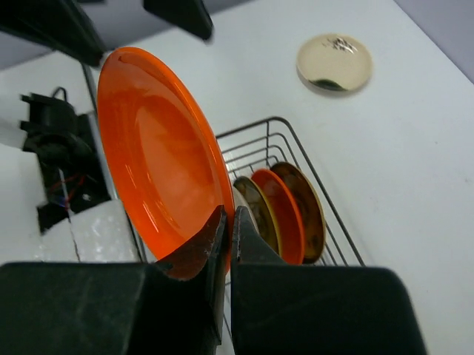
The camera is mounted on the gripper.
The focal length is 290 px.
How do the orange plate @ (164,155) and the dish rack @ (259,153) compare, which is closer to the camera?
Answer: the orange plate
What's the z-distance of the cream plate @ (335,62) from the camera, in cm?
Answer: 59.6 cm
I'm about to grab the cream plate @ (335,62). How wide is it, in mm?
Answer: 150 mm
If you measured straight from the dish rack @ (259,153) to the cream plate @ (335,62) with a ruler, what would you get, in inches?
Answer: 10.1 in
